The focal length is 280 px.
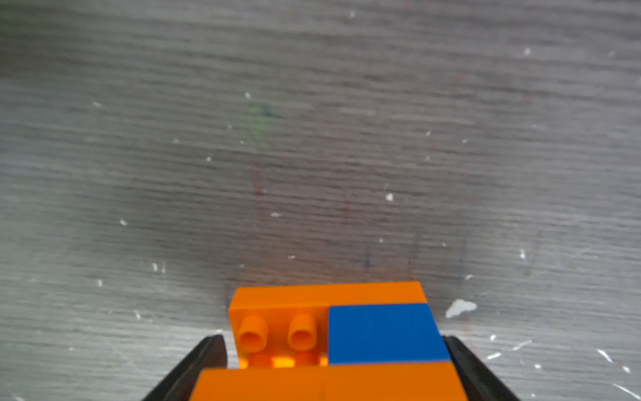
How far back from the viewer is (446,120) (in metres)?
0.074

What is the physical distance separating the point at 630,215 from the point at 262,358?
0.121 m

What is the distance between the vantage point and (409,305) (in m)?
0.086

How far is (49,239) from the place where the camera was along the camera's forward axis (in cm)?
9.8

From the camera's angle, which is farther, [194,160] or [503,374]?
[503,374]

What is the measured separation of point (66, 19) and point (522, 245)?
13.9 cm

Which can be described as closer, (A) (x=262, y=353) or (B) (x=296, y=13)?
(B) (x=296, y=13)

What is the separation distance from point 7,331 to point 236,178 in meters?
0.108

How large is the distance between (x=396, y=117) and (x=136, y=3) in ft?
0.226

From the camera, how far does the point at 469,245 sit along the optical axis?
0.088 meters

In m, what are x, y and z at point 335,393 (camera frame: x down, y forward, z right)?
(0.042, 0.068, 0.004)

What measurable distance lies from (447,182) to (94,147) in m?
0.102

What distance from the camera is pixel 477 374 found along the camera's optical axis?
73mm

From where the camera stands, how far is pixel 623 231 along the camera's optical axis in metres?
0.083

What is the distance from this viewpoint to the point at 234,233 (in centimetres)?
9.3

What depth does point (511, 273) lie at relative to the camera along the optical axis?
0.091 metres

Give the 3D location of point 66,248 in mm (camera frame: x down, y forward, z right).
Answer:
(14, 99, -82)

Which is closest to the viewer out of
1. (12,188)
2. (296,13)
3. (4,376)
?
(296,13)

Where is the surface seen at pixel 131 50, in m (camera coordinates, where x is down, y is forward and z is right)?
(-0.036, 0.074, -0.048)

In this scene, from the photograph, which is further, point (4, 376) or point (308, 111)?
point (4, 376)

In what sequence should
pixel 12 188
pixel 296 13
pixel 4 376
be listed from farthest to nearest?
pixel 4 376 > pixel 12 188 > pixel 296 13

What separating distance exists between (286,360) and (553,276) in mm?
92

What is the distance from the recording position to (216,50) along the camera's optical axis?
0.072 meters
